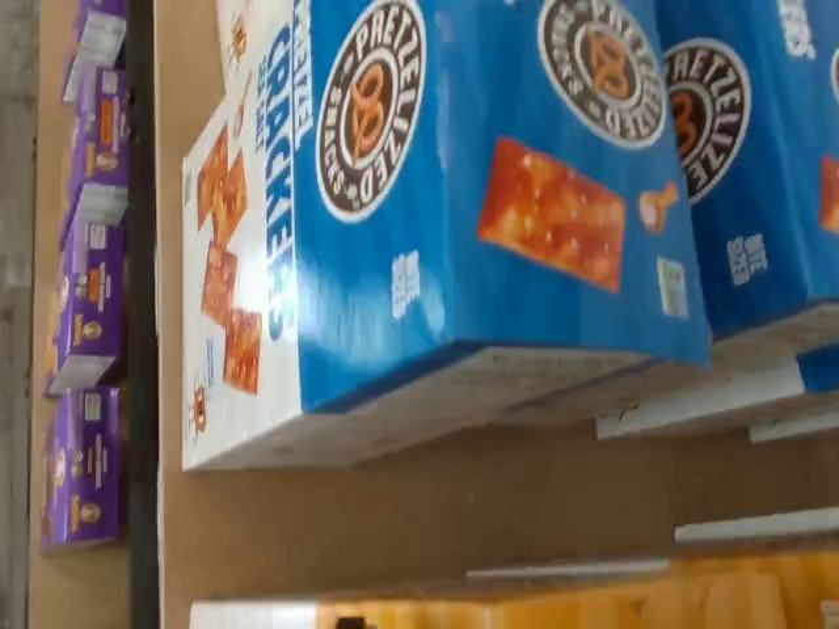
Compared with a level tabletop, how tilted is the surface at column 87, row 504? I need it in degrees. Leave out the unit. 1
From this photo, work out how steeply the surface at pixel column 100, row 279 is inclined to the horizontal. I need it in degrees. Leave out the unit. 0
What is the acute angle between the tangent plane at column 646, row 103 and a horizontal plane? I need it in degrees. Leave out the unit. 5
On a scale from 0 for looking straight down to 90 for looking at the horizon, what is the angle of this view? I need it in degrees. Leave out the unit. 34
